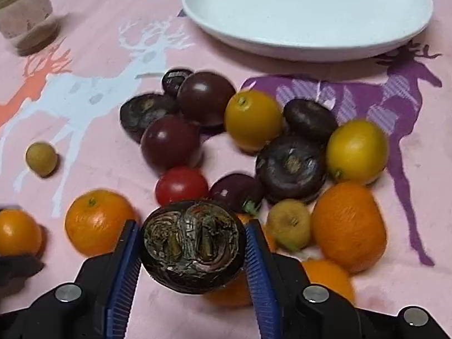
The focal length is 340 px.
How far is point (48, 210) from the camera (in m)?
0.226
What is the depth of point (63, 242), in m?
0.206
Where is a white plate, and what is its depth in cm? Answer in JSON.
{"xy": [291, 1], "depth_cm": 33.4}
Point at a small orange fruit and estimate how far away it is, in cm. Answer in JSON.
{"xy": [97, 217], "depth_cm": 17.9}
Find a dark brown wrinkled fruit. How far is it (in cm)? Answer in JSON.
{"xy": [192, 242], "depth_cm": 10.3}
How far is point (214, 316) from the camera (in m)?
0.157
